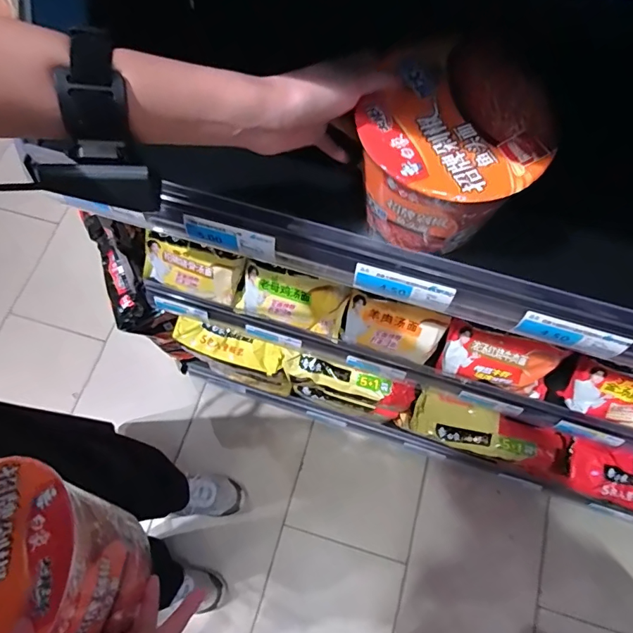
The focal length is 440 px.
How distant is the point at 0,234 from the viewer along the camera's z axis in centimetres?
146.1

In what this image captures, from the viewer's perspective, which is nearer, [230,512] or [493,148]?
[493,148]

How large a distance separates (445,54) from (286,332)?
1.488 ft

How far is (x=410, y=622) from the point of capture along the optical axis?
39.17 inches

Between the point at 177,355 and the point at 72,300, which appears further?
the point at 72,300

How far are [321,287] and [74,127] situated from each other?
408mm

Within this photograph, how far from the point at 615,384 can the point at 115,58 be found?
678mm

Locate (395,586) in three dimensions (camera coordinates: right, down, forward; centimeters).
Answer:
(18.7, 63.9, 102.0)

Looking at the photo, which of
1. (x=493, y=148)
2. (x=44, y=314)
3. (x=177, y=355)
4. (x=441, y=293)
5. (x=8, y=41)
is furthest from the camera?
(x=44, y=314)

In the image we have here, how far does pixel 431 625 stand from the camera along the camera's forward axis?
0.991 meters

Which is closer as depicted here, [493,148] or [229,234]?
[493,148]

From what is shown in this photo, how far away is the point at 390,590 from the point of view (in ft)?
3.339

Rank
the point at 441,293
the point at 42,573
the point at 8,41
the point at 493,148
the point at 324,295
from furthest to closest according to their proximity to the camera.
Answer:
the point at 324,295, the point at 441,293, the point at 493,148, the point at 42,573, the point at 8,41

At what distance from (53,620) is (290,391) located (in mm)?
736

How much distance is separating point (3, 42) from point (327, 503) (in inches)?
42.19

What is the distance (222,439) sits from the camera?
1.131 metres

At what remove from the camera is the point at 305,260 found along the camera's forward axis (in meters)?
0.441

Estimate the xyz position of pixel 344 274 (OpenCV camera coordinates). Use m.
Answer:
(0.028, -0.042, 0.435)

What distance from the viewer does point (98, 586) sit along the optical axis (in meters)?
0.285

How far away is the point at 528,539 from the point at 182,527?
0.840m

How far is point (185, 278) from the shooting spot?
0.697 meters

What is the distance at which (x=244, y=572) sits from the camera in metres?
1.007

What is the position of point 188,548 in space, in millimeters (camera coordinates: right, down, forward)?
(-304, 551, 1028)
